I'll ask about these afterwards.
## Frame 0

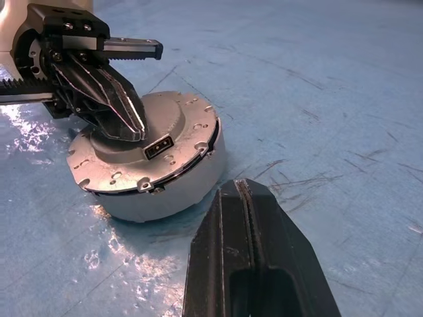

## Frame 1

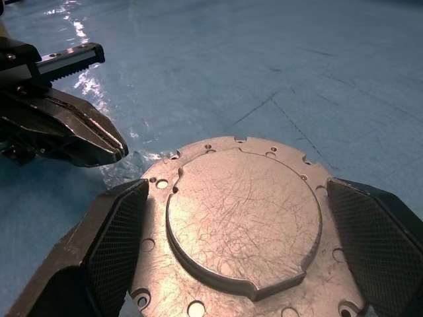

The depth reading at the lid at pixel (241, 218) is 0.090m.
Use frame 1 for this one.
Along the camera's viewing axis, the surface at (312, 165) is 0.114m out.
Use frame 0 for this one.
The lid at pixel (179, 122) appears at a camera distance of 0.154m.
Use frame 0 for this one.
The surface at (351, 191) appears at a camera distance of 0.167m.
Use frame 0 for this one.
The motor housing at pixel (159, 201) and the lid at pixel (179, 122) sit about 0.048m from each other.
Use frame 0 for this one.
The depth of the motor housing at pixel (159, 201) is 0.139m.
